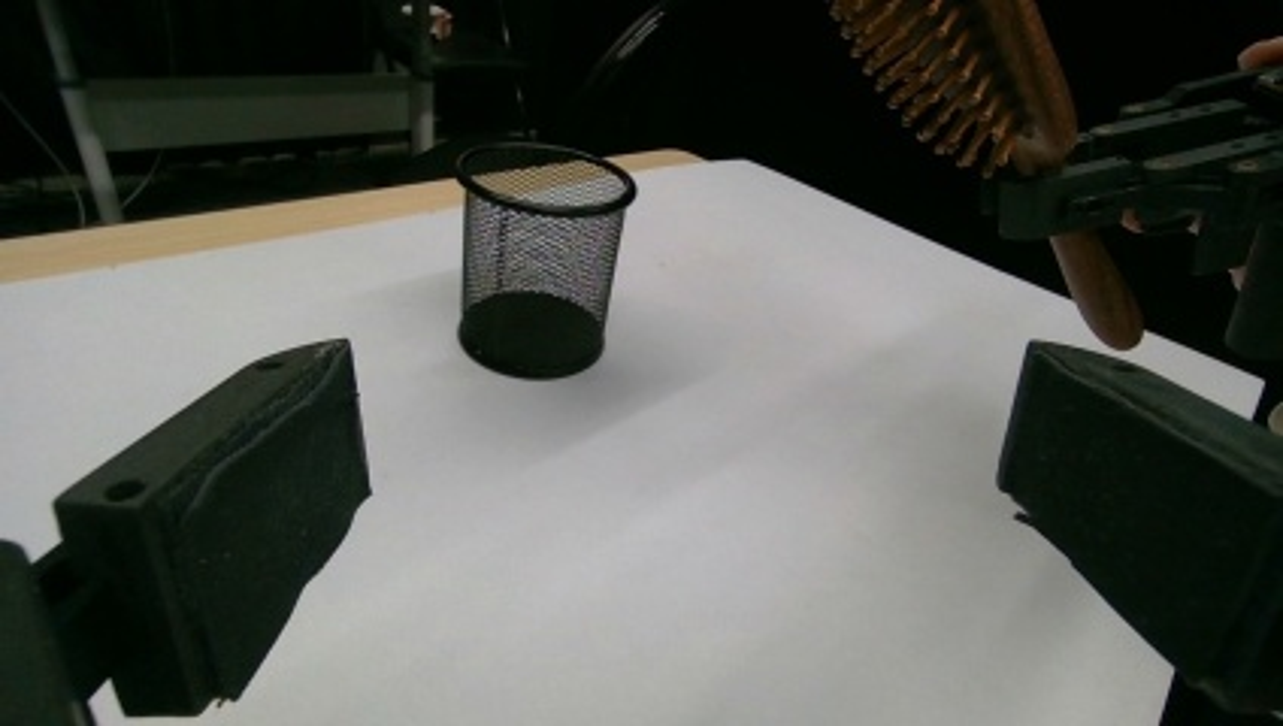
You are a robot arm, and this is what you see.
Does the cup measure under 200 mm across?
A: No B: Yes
B

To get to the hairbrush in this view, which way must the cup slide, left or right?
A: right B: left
A

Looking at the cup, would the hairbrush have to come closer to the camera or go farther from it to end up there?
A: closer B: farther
B

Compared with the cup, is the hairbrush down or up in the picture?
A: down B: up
B

